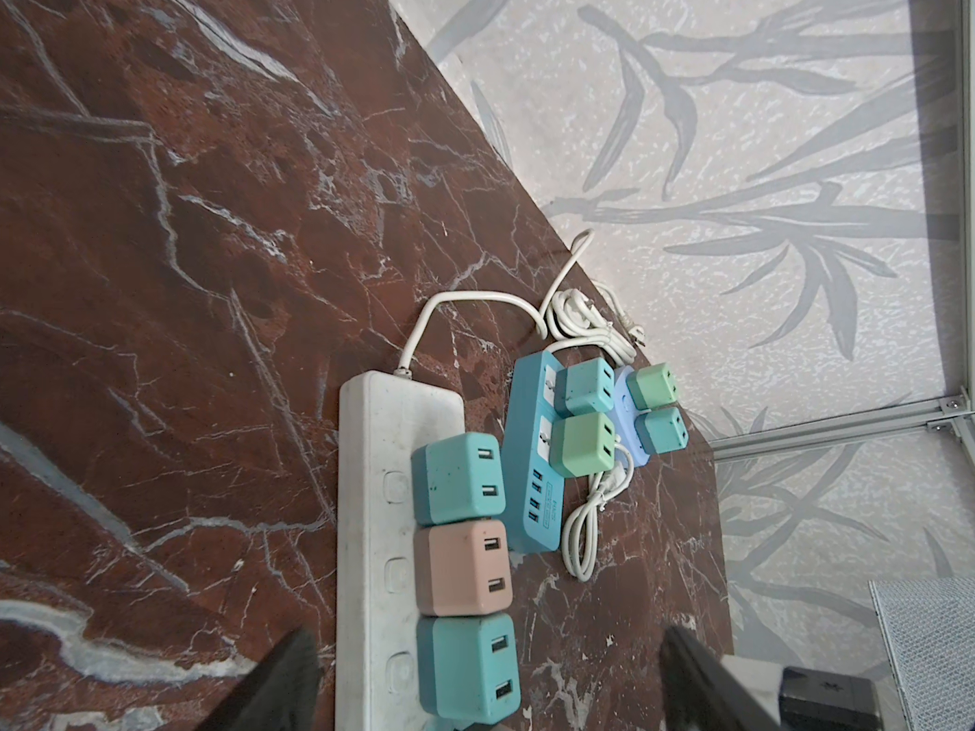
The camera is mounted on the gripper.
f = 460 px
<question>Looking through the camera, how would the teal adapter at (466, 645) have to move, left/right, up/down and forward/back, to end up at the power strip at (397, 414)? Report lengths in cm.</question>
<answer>4.2 to the left; 9.9 up; 4.8 forward</answer>
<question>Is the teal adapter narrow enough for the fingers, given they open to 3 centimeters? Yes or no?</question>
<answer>No.</answer>
